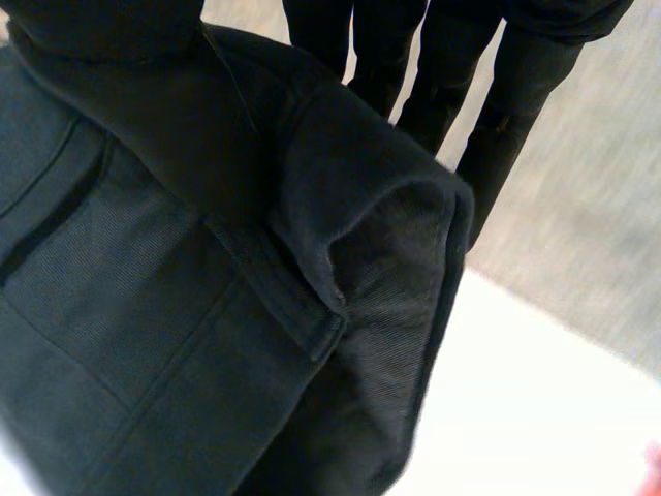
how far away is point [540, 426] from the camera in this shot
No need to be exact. 35 cm
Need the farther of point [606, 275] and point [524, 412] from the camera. point [606, 275]
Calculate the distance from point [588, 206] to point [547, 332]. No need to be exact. 19 cm
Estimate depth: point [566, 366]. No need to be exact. 50 cm
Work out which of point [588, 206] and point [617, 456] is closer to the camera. point [617, 456]
